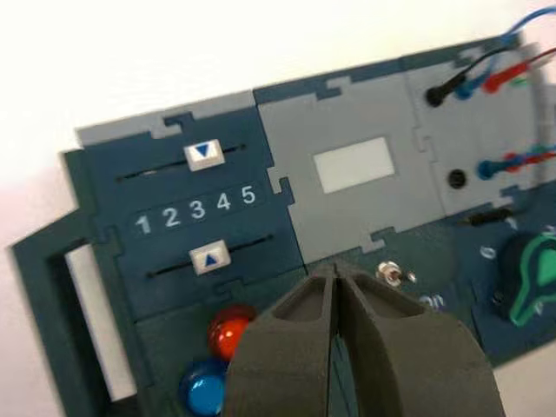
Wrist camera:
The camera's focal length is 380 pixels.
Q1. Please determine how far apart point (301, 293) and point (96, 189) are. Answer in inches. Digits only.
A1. 6.1

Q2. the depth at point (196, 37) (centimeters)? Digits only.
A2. 30.9

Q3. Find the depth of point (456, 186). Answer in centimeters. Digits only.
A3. 24.0

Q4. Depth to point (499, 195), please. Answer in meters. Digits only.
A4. 0.245

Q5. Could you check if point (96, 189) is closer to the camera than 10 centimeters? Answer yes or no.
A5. no

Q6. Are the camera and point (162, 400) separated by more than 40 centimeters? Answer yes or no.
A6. no

